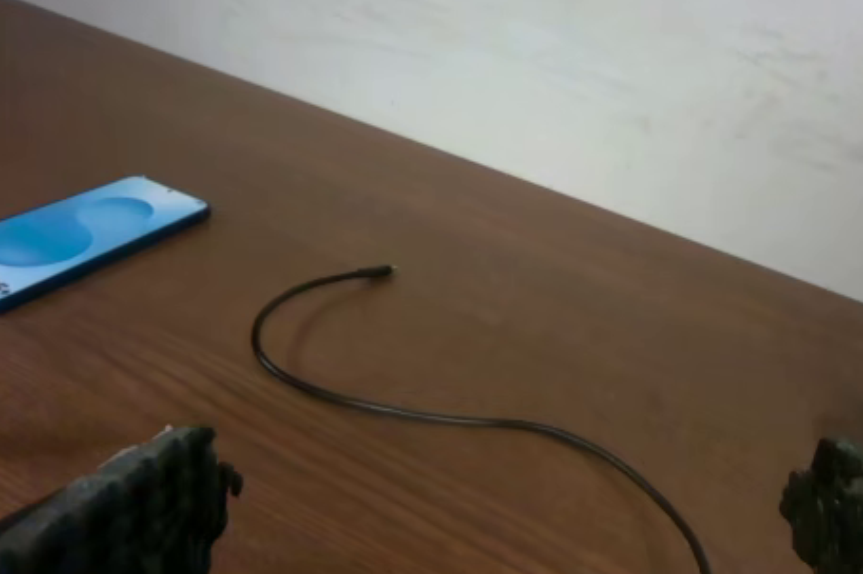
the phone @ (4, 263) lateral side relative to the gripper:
left
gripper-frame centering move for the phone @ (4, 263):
left: 0.30 m and down: 0.09 m
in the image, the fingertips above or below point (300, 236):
below
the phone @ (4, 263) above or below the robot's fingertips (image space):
above
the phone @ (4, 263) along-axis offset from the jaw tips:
0.24 m
